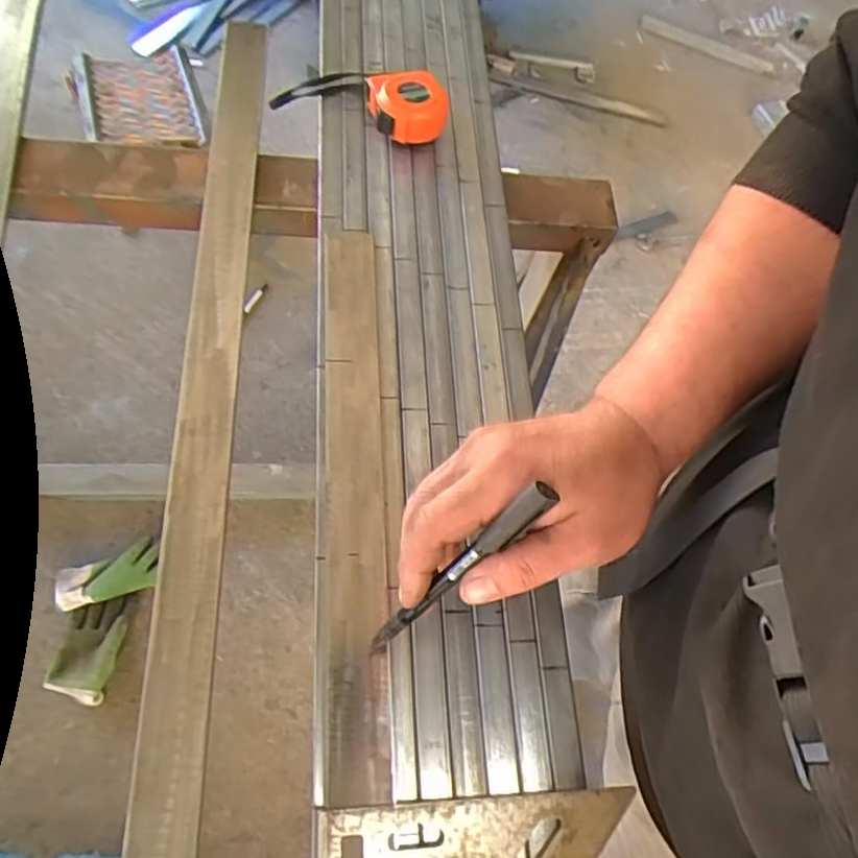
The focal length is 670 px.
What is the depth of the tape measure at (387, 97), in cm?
59.9
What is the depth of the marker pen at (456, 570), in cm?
34.1
